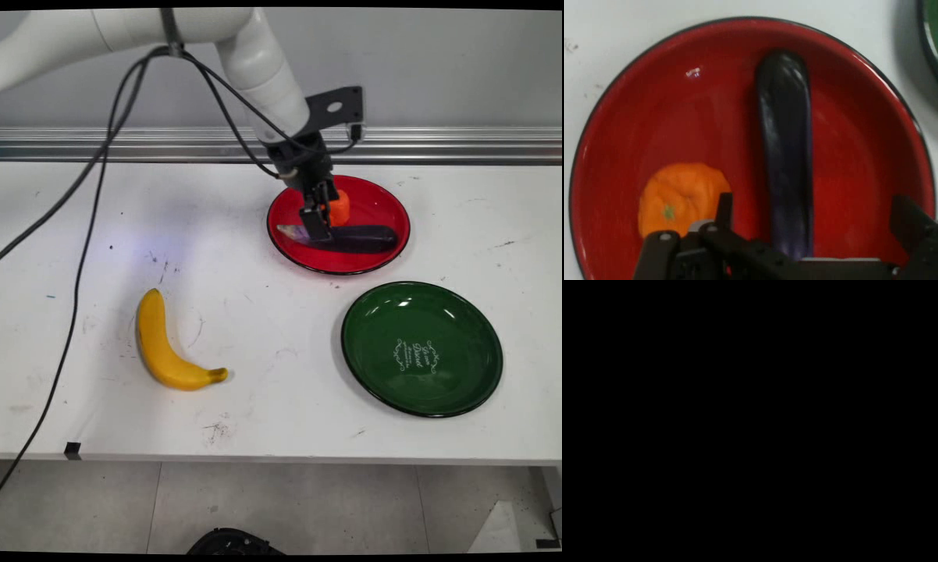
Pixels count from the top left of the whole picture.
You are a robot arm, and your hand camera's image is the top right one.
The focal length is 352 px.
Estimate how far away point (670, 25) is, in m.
0.298
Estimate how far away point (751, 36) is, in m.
0.267
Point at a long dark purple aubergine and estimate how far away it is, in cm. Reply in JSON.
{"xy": [784, 145], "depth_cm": 24.9}
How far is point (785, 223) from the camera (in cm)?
24.6
